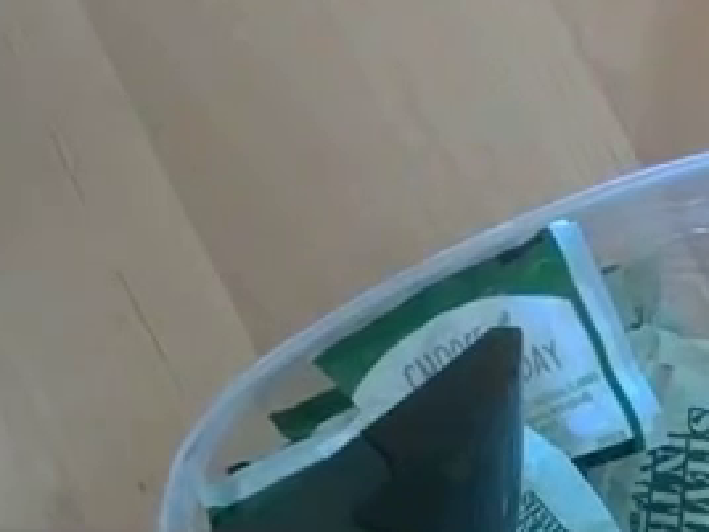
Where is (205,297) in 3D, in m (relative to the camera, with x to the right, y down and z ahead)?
(-0.031, 0.007, 0.199)

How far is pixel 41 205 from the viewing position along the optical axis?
20.5 cm

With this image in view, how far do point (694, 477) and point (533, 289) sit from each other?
0.157 feet

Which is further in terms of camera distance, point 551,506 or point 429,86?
point 429,86

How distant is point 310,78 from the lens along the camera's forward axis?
19.8 cm

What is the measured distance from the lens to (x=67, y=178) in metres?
0.20

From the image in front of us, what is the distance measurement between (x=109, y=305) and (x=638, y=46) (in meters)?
0.13

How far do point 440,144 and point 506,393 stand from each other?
0.12 meters

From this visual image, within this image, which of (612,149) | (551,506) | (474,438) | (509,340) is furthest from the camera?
(612,149)

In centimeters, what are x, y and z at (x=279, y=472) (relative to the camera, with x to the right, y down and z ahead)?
(-1.2, 3.6, 15.7)

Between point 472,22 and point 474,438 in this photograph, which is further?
point 472,22

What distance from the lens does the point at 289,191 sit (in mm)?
197

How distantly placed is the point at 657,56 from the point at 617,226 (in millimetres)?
41

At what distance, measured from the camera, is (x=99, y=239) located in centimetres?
20.3

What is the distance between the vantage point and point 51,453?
201 millimetres

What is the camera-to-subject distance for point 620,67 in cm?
18.8

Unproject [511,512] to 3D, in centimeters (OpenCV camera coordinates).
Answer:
(1.7, 2.6, 9.0)

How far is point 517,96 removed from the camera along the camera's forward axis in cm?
19.1

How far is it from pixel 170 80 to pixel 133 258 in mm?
40

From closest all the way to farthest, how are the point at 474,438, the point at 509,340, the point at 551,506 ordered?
the point at 474,438 → the point at 509,340 → the point at 551,506

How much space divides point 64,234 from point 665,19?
0.14m

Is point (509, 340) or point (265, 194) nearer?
point (509, 340)

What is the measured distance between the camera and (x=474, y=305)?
0.15m
